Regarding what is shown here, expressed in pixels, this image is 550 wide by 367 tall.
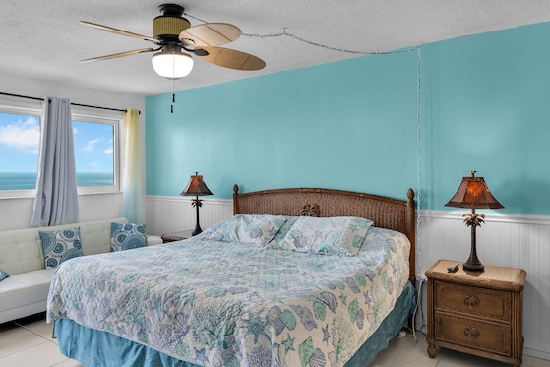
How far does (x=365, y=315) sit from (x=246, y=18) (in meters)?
2.15

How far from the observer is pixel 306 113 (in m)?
4.16

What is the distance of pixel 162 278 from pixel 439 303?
201cm

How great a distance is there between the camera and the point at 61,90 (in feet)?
15.3

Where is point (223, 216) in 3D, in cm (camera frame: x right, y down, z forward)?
(-62, 40, 482)

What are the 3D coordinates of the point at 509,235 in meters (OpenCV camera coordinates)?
(1.81, 0.40, 3.15)

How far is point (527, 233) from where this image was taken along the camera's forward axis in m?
3.08

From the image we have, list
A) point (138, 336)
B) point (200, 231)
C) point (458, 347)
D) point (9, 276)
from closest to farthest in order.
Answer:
point (138, 336) < point (458, 347) < point (9, 276) < point (200, 231)

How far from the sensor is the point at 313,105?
411 centimetres

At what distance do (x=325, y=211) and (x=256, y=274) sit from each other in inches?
57.3

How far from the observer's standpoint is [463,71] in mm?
3299

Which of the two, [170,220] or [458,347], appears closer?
[458,347]

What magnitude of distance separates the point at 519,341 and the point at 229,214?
3.06 meters

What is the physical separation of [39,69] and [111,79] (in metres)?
0.73

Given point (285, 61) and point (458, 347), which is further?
point (285, 61)

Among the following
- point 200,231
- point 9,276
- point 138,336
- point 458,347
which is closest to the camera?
point 138,336

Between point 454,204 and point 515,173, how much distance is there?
23.3 inches

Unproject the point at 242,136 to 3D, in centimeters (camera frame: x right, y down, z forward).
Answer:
(-38, -55, 466)

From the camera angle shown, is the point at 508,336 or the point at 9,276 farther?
the point at 9,276

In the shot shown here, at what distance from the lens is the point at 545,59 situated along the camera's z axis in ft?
9.79

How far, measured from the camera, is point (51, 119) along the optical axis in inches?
176

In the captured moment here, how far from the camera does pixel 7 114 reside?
4307mm

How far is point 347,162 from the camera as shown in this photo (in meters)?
3.90
